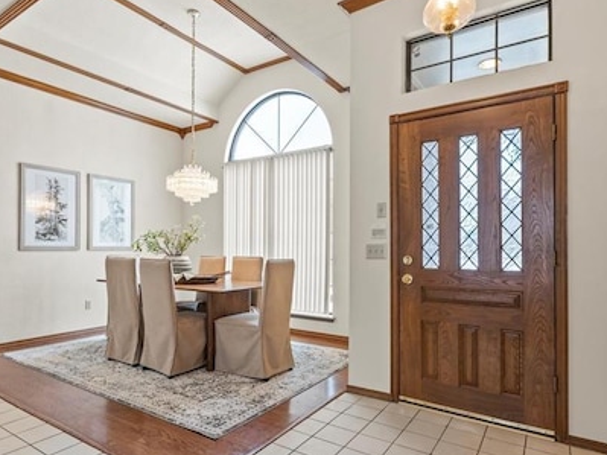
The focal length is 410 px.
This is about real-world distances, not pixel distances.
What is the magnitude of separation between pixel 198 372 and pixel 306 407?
47.2 inches

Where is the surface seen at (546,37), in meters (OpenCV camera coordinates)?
(1.52, -1.20, 2.83)

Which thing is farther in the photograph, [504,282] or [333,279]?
[333,279]

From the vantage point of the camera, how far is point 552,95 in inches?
106

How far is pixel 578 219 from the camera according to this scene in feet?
8.57

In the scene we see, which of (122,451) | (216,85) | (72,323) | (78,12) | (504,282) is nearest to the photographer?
(122,451)

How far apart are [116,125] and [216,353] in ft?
12.2

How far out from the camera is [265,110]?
5.95 meters

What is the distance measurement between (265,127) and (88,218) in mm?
2719

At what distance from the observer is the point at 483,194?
2.87m

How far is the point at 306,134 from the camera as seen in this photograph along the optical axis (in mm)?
5532

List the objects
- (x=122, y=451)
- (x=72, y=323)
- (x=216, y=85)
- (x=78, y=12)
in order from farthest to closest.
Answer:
1. (x=216, y=85)
2. (x=72, y=323)
3. (x=78, y=12)
4. (x=122, y=451)

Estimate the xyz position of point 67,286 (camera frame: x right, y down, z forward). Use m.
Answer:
(-2.99, 0.75, 4.93)

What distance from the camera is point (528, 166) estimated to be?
108 inches

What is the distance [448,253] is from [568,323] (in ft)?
2.56

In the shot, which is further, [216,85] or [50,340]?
[216,85]

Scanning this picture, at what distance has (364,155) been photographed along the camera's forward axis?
132 inches

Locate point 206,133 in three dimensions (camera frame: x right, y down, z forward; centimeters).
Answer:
(-155, -147, 640)

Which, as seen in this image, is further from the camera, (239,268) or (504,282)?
(239,268)

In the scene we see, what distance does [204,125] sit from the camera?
636cm

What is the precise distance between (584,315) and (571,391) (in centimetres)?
46

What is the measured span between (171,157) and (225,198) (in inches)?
49.7

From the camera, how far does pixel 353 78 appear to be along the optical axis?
136 inches
